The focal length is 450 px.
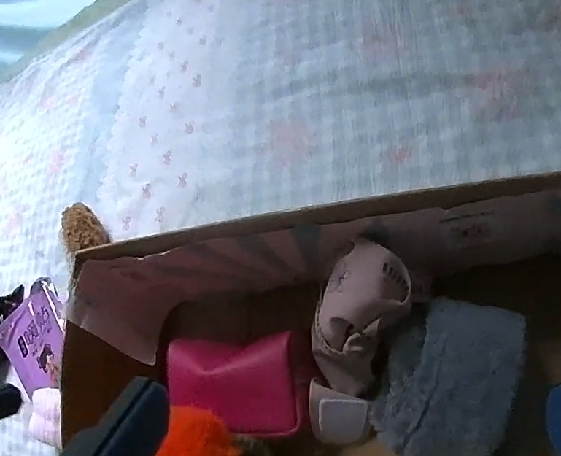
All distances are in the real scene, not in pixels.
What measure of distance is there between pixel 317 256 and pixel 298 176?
0.374 ft

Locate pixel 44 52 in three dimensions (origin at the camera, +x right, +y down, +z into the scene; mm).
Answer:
(-452, -326, 712)

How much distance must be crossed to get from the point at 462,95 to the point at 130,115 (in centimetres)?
35.7

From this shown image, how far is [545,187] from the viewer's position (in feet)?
0.55

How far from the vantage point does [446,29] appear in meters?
0.33

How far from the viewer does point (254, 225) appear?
0.23 metres

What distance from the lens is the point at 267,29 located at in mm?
431

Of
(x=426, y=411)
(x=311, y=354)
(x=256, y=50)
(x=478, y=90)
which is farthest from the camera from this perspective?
(x=256, y=50)

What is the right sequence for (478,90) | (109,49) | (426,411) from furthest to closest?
(109,49), (478,90), (426,411)

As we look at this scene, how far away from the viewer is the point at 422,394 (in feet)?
0.60

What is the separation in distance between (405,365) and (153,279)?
178 mm

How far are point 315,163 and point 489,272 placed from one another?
0.16 m

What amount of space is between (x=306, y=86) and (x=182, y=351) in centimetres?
23.7

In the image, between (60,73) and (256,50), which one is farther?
(60,73)

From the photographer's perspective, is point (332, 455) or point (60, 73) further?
point (60, 73)

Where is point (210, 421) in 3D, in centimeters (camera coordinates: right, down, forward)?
(-4.3, 10.9, 23.9)

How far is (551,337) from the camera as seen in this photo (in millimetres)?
213

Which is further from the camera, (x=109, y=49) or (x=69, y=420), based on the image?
(x=109, y=49)

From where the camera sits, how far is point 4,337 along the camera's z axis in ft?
1.45

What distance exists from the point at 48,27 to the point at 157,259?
103.1cm

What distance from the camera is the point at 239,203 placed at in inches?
14.25

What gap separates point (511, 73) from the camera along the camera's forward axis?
291mm

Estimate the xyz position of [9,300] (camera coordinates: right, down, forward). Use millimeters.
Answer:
(-326, 79, 460)
